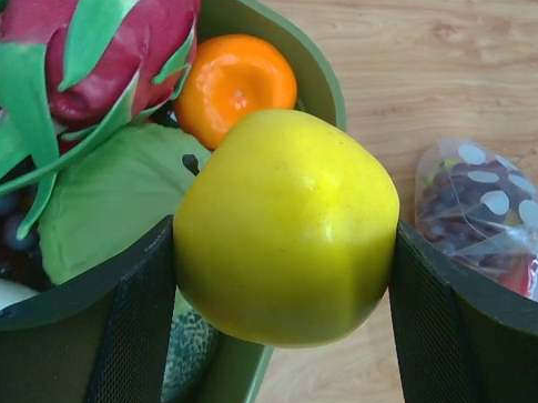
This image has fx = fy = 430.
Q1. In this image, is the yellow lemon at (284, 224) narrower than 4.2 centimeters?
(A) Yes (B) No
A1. B

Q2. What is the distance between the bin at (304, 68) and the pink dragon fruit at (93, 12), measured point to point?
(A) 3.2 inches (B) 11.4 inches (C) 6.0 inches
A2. C

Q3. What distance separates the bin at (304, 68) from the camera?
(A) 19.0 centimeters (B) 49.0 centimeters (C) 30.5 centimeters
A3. C

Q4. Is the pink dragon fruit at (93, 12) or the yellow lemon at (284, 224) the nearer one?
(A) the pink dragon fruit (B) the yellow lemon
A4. B

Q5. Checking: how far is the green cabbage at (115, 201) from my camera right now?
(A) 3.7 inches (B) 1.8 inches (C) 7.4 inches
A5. C

